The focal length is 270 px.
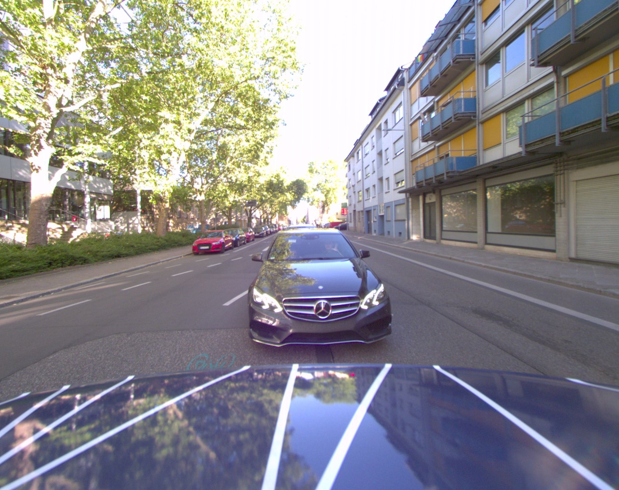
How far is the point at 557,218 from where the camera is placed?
31.1 ft

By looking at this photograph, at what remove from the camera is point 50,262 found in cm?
921

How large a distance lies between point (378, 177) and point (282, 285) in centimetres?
2860

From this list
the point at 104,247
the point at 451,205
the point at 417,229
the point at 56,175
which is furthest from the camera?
the point at 417,229

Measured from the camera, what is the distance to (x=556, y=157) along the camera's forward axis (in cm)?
931

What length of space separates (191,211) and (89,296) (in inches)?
2255

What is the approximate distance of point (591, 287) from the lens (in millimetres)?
6827

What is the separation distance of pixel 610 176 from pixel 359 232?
3137 centimetres

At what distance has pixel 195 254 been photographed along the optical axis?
15903 millimetres

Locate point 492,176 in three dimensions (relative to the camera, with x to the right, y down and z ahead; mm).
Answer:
(8085, -3041, 12421)

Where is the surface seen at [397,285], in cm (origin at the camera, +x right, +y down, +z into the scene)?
(230, 106, 749)

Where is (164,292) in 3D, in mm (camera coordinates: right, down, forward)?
(-3859, 1243, 7181)

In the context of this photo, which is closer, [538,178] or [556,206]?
[556,206]

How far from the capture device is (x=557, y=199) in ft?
30.9

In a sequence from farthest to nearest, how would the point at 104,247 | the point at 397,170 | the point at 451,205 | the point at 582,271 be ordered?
the point at 397,170
the point at 451,205
the point at 104,247
the point at 582,271

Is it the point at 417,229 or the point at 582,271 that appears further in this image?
the point at 417,229

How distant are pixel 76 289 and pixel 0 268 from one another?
8.11 feet

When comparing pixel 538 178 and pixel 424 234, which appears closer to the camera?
pixel 538 178

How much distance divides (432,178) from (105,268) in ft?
53.9

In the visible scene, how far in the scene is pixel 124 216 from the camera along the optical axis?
39.2 m

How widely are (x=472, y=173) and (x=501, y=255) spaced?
3.73m

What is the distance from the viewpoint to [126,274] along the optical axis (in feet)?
34.1

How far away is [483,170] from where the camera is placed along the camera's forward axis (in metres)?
11.5
